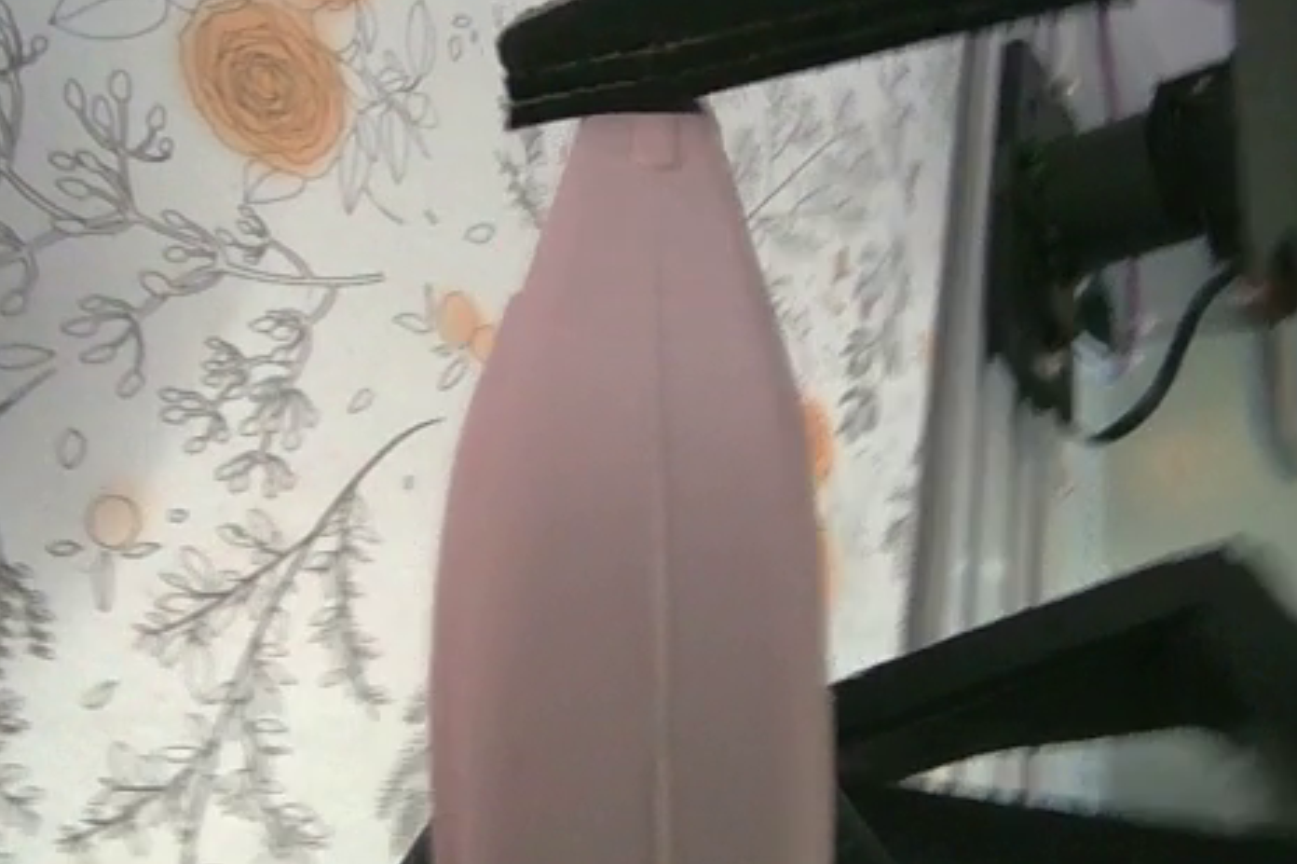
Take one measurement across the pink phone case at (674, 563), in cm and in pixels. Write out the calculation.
Actual span ≈ 2.1 cm
Edge pixels: (440, 563), (820, 563)
Span in pixels = 820 - 440 = 380 px
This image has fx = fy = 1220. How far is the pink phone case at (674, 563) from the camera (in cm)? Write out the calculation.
Distance from the camera = focal length · actual span / span in pixels = 1220 · 2.1 / 380 = 6.7 cm
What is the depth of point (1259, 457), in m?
0.806
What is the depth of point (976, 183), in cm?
54.0
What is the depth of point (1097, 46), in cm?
74.2
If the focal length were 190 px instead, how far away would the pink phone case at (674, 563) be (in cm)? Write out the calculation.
Distance from the camera = focal length · actual span / span in pixels = 190 · 2.1 / 380 = 1.1 cm
